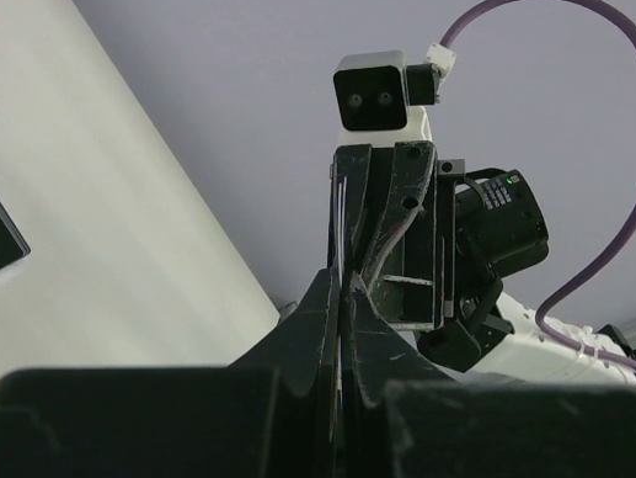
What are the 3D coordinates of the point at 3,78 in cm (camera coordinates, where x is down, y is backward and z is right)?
(-15.6, -46.8, -30.7)

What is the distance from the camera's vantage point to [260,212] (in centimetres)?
77.0

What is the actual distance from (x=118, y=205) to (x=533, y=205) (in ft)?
1.409

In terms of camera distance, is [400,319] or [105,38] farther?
[105,38]

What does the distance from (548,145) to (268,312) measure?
47.9 cm

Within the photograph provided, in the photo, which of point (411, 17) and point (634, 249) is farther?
point (634, 249)

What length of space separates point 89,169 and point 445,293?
0.421 meters

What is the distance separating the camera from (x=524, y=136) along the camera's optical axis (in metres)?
0.667

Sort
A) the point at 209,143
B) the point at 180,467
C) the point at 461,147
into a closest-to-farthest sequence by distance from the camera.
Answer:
the point at 180,467, the point at 461,147, the point at 209,143

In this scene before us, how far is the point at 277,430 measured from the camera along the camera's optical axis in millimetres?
38

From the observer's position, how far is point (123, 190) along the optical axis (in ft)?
1.841

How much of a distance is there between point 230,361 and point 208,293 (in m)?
0.090

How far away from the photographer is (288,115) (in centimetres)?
70.2

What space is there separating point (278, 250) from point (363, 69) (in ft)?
1.766

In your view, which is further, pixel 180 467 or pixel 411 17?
pixel 411 17

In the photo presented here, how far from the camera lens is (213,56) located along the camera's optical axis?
0.683m

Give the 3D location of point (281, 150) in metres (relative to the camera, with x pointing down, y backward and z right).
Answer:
(-0.133, -0.725, -0.055)

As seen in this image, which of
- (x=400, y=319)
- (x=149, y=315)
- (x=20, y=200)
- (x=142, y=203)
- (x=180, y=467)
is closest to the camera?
(x=180, y=467)

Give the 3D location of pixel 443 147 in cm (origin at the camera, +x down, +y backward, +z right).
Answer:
(-13.3, -68.8, 18.2)

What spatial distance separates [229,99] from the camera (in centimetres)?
70.4

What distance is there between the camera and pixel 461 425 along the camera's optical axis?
3.1cm

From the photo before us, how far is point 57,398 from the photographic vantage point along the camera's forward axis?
1.32 inches

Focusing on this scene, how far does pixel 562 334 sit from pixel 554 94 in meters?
0.371
